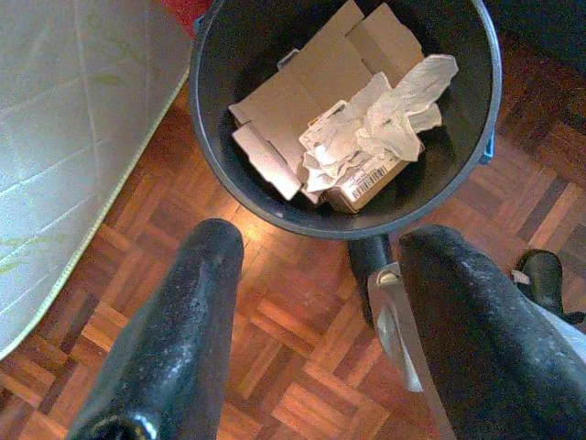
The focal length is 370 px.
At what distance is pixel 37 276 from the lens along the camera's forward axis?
23.00 inches

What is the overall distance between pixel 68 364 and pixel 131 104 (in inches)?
19.82

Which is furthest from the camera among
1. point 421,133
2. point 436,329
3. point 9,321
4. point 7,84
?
point 9,321

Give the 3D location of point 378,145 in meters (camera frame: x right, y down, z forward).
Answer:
(0.106, -0.093, 0.461)

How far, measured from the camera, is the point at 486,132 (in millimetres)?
334

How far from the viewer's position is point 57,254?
60.0cm

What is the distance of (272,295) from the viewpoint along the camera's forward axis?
25.88 inches

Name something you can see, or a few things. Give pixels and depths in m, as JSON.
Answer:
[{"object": "black bin", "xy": [220, 120], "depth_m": 0.426}, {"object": "wood floor", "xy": [274, 340], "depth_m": 0.658}]

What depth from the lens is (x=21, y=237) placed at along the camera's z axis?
500 millimetres

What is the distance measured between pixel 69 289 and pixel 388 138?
0.634m

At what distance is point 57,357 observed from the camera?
2.280 feet

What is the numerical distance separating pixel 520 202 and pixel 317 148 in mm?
383

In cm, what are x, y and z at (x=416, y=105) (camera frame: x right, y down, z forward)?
(14.3, -13.3, 43.2)

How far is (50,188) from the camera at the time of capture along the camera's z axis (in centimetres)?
49.8

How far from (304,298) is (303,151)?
27.8 cm

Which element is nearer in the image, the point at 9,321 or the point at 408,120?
the point at 408,120

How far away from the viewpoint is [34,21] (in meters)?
0.357

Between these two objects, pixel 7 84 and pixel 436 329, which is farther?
pixel 7 84
